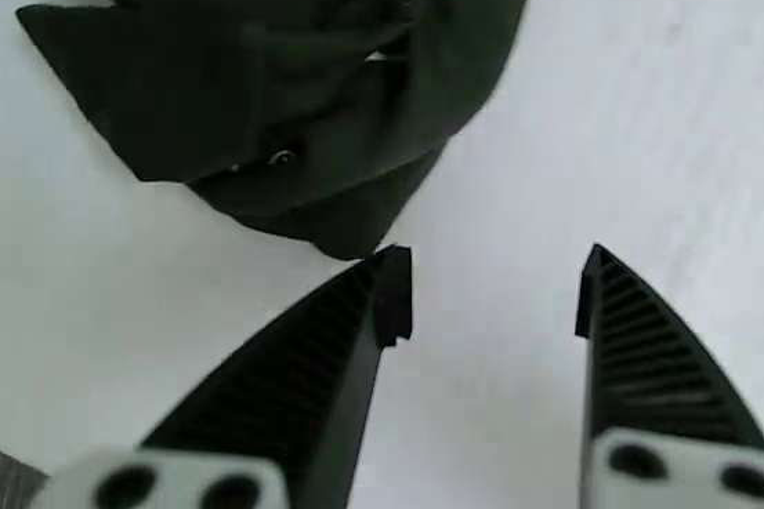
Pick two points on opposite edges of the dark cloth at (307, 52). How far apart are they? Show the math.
Real span ≈ 16.0 cm
Opposite edges: (42, 52), (509, 52)
Span in pixels = 509 - 42 = 467 px
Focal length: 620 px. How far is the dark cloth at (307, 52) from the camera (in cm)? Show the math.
Depth = focal length × real span / span in pixels = 620 × 16.0 / 467 = 21.2 cm
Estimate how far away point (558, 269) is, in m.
0.212
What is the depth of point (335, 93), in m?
0.201
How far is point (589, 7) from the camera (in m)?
0.198
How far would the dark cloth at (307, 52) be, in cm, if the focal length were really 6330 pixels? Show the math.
Depth = focal length × real span / span in pixels = 6330 × 16.0 / 467 = 216.9 cm
